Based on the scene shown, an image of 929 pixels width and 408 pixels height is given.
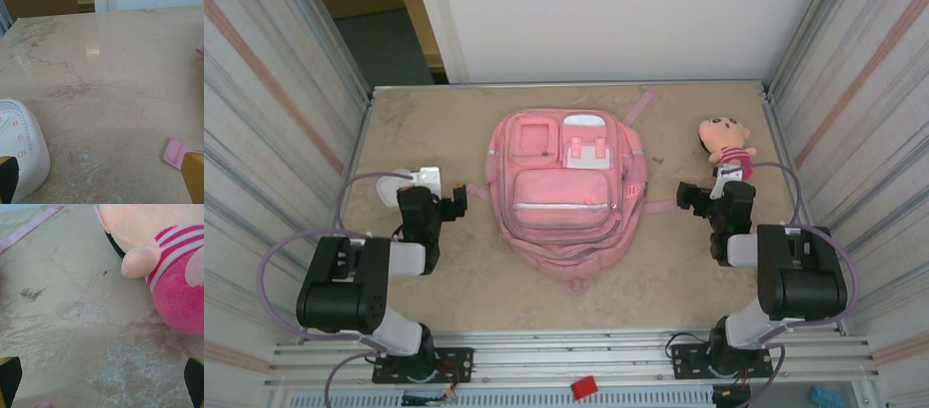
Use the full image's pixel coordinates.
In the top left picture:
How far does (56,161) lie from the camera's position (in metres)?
0.17

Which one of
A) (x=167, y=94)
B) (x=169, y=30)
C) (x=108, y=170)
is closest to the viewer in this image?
(x=108, y=170)

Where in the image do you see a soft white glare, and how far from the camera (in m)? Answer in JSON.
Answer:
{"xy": [93, 51], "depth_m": 0.289}

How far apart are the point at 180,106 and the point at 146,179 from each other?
97 millimetres

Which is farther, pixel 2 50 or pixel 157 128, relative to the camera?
pixel 2 50

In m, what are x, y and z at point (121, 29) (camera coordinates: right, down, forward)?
(0.038, -0.146, 0.330)

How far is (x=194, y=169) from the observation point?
8.3cm

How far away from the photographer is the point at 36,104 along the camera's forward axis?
0.718ft

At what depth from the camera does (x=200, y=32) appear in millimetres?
299

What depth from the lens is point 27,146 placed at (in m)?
0.14

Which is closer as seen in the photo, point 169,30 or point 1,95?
point 1,95

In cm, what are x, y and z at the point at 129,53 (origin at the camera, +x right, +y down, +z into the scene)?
(4.6, -8.0, 27.5)

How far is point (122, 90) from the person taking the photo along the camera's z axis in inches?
8.81

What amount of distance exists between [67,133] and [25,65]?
16.5 cm

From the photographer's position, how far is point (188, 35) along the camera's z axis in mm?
294

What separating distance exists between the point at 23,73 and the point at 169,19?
0.30 meters

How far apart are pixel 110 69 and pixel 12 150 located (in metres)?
0.17

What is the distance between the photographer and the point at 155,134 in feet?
0.58
